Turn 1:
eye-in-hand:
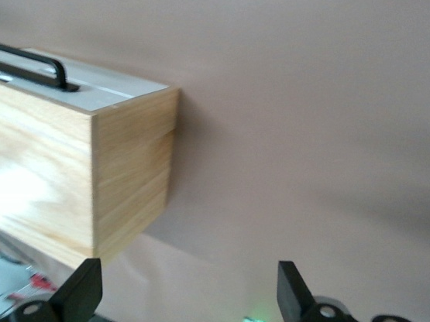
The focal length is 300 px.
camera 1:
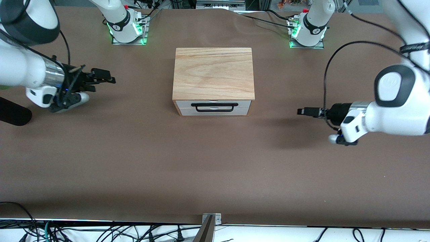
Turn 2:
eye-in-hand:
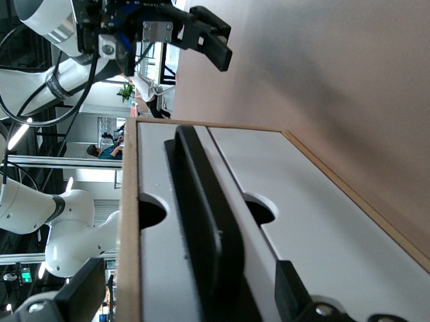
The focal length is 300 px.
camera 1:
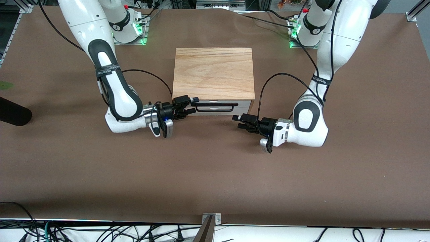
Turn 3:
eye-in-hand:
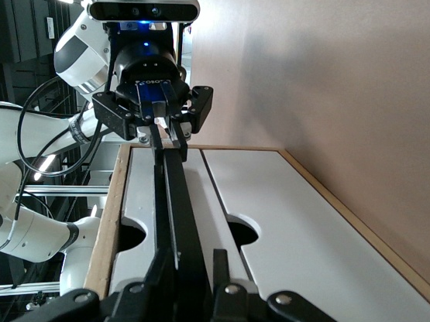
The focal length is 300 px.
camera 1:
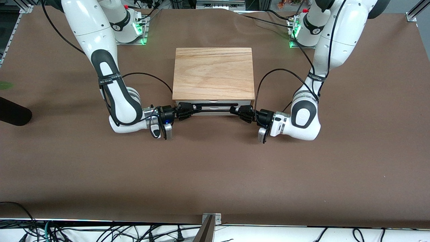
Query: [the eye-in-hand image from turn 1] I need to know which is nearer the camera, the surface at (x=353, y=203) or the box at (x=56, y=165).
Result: the box at (x=56, y=165)
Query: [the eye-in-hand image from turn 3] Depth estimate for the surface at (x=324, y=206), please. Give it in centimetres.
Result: 26 centimetres
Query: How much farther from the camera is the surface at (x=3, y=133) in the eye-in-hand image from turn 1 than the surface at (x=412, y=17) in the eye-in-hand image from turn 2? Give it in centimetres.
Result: 17 centimetres
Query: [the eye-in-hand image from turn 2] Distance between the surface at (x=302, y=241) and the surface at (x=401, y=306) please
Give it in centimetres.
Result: 6 centimetres
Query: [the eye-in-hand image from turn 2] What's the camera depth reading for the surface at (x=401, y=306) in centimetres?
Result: 16 centimetres
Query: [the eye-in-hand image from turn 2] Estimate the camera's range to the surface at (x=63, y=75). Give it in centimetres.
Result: 47 centimetres
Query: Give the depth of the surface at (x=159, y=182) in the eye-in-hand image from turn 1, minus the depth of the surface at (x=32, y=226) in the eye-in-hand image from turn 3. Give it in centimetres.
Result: -8 centimetres
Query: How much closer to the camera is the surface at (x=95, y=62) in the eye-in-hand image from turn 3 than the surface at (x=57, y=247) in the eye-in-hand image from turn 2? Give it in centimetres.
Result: 30 centimetres
